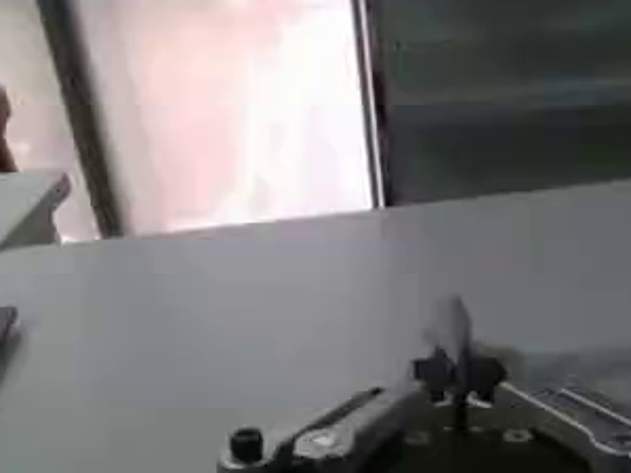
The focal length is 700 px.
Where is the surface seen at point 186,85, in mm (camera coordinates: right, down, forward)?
(-304, -366, 1707)

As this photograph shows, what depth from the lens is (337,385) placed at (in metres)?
0.396

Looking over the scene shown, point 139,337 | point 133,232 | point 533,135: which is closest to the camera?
point 139,337

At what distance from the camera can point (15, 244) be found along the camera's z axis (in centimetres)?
66.9

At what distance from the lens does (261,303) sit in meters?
0.490

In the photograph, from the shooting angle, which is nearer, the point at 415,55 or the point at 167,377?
the point at 167,377

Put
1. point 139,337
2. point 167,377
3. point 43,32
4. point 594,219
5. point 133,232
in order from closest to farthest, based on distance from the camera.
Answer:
point 167,377 → point 139,337 → point 594,219 → point 43,32 → point 133,232

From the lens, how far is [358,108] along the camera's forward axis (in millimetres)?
1679

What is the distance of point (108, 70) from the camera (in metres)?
1.711

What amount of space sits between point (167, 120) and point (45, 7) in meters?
0.362

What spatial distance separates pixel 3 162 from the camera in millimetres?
1441

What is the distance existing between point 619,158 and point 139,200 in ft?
3.900

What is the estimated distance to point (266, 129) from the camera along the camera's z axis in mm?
1735

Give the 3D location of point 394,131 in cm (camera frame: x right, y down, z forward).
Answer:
(17.2, -22.6, 147.3)

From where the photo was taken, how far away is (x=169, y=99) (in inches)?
68.02

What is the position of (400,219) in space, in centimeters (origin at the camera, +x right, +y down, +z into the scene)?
(7.2, -1.4, 57.5)

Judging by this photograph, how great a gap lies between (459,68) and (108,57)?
2.895 feet

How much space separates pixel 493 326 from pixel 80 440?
23.8 cm

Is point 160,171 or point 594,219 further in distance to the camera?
point 160,171

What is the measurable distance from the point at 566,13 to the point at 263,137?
0.779m

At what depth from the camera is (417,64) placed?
130.2cm

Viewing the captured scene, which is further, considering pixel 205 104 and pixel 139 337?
pixel 205 104

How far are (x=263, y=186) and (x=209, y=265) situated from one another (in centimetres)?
126.4
